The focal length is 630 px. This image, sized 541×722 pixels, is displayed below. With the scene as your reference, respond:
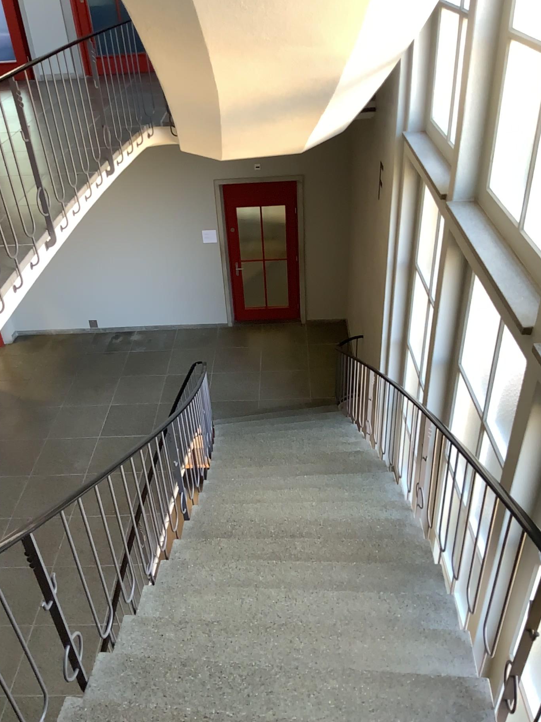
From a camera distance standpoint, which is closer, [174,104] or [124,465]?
[124,465]

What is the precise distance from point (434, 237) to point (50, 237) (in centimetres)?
269

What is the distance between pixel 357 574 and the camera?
3499mm

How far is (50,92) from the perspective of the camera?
3.95m

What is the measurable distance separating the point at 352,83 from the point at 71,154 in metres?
1.91

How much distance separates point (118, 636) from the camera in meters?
2.88

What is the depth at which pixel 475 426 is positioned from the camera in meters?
4.12

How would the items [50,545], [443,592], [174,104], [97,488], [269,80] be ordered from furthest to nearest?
[174,104] > [269,80] > [443,592] > [97,488] > [50,545]

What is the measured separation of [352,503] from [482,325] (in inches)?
64.3

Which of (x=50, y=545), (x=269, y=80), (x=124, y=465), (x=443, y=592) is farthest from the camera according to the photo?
(x=269, y=80)

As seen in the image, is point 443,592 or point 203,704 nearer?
point 203,704

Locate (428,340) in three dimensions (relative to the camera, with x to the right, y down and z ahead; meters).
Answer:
(1.24, -0.16, 4.91)

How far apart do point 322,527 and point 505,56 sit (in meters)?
3.01

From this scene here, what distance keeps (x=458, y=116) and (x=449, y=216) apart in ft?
2.00

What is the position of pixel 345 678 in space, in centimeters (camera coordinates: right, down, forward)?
(31, 128, 255)

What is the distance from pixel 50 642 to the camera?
2.19m

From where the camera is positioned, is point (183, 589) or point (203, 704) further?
point (183, 589)

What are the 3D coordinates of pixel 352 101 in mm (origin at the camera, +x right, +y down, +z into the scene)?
(563, -1795, 4320)

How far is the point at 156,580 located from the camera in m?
3.48

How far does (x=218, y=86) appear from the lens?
375 centimetres

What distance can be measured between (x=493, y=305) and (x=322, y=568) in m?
1.73

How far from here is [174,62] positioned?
349 cm

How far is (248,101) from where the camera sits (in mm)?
4026
